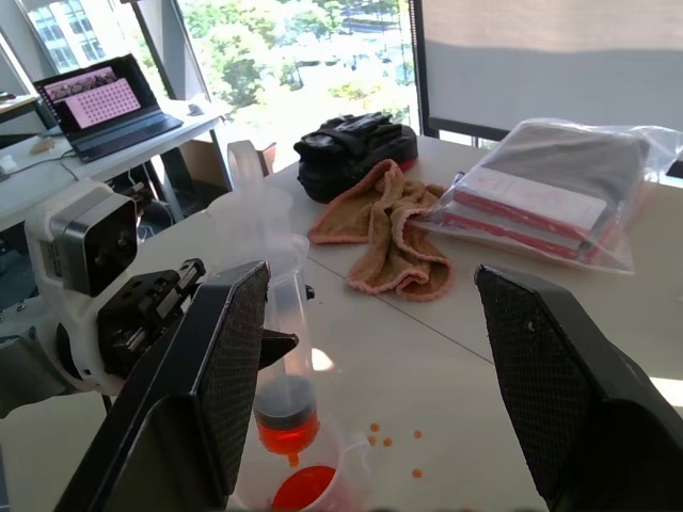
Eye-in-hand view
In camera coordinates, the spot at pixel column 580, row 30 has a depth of 0.76 m.
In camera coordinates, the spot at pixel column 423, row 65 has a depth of 1.08 m.
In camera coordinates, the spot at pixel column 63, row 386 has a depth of 0.26 m.
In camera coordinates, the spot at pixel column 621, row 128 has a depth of 0.58 m.
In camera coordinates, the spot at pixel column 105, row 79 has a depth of 1.53 m.
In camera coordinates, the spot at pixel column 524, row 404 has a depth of 0.08 m.
